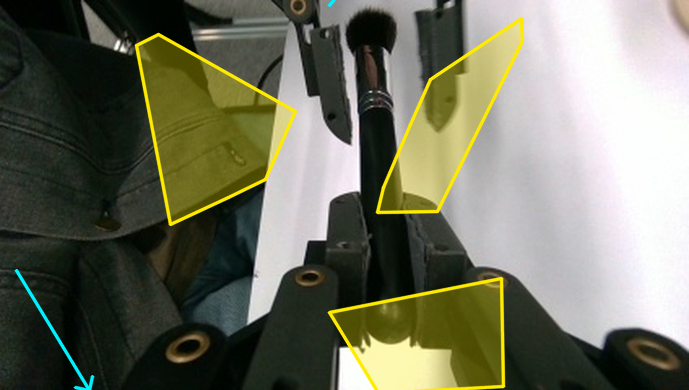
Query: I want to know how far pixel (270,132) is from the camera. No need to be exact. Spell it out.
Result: thirteen inches
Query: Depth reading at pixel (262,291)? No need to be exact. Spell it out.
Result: eight inches
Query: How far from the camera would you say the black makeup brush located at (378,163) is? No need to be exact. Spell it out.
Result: four inches
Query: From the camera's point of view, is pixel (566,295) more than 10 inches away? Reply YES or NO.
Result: NO
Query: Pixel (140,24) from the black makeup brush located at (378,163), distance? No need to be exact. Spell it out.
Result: fourteen inches
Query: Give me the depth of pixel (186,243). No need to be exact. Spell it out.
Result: eleven inches
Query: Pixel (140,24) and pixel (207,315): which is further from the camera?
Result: pixel (140,24)
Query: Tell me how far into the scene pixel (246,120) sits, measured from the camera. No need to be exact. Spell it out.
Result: fourteen inches
